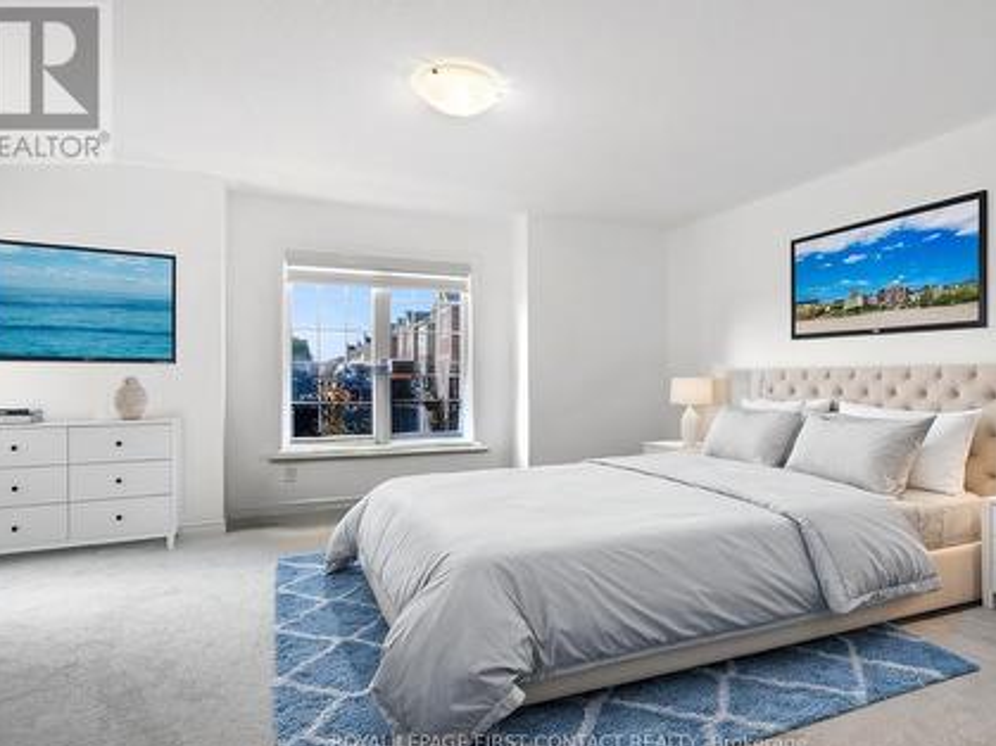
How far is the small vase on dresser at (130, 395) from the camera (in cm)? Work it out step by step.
Endpoints: (130, 375), (130, 420)
Actual span ≈ 27.5 cm
Span in the image = 420 − 375 = 45 px
Focal length ≈ 630 px
Depth = focal length × actual span / span in the image = 630 × 27.5 / 45 = 385.0 cm
